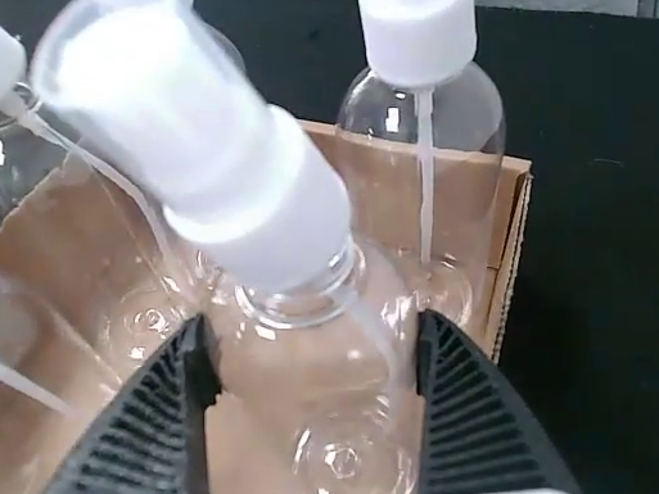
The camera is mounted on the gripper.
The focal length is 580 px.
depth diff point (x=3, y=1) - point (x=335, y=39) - 4 inches
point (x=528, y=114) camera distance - 10 inches
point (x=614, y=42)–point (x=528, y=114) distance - 3 inches
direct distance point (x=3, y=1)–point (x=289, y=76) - 10 inches
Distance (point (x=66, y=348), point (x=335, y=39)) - 8 inches
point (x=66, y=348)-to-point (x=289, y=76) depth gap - 4 inches
